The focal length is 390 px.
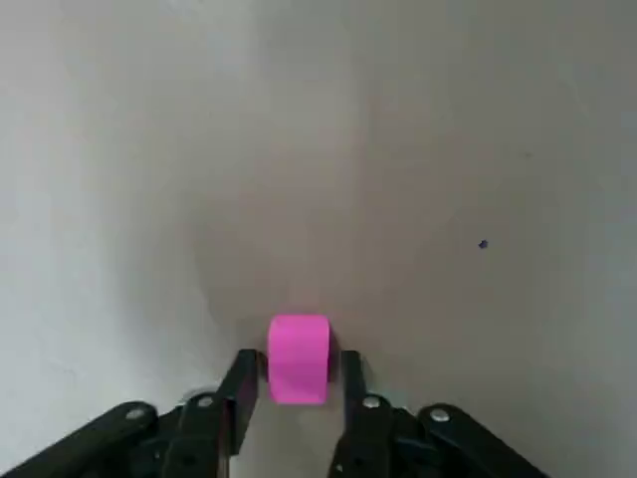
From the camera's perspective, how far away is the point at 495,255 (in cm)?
15.2

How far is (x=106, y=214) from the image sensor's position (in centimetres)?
15.1

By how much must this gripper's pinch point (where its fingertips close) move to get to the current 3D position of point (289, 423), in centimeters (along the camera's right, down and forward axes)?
(-0.5, 2.8, 1.3)

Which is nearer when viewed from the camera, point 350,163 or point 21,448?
point 350,163

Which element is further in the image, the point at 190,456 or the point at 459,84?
the point at 459,84

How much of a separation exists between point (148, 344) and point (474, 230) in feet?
0.464

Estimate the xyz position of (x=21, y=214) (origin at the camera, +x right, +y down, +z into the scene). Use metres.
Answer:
(-0.119, -0.012, 0.152)

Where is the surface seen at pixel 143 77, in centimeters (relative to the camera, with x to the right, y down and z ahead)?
(-6.4, -6.1, 14.0)

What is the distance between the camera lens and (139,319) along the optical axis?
0.526ft

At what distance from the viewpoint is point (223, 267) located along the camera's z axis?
0.155m

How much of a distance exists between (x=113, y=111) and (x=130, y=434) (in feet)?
0.368

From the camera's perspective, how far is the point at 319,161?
0.146 meters

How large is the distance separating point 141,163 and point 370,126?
0.088 meters

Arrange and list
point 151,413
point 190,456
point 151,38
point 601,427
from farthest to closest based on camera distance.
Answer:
point 601,427, point 151,38, point 151,413, point 190,456

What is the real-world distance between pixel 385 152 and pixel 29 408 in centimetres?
18.9

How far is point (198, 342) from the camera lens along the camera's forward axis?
162 millimetres

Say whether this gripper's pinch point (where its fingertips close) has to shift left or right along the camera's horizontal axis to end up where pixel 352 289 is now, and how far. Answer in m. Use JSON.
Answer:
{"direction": "right", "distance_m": 0.021}

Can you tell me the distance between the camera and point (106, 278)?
157 mm

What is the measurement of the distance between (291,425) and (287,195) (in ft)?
0.331

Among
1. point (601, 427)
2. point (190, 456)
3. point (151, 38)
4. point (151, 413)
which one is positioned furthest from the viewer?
point (601, 427)

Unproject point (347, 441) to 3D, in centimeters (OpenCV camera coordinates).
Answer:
(0.6, 4.3, 8.3)

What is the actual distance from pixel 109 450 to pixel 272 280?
7.9cm

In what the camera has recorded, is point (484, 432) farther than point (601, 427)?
No

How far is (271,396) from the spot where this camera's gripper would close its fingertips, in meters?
0.023

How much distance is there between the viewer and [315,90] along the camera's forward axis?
140mm

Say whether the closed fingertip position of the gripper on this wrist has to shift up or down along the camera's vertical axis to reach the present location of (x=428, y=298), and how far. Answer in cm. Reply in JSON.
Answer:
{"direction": "up", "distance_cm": 2.9}

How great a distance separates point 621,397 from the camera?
6.46 inches
